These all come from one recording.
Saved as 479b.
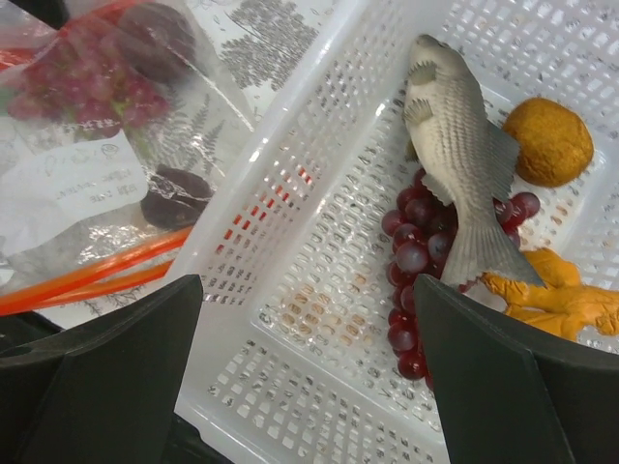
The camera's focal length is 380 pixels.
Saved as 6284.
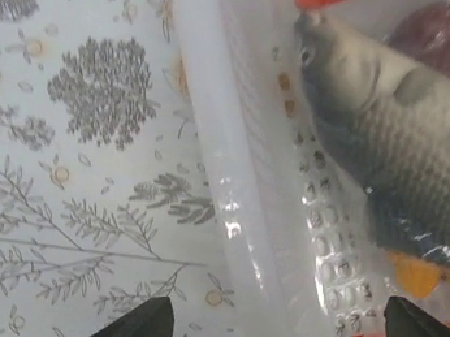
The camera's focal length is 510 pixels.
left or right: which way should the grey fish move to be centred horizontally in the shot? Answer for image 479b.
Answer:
Left
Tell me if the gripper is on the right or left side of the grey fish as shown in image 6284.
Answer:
Left
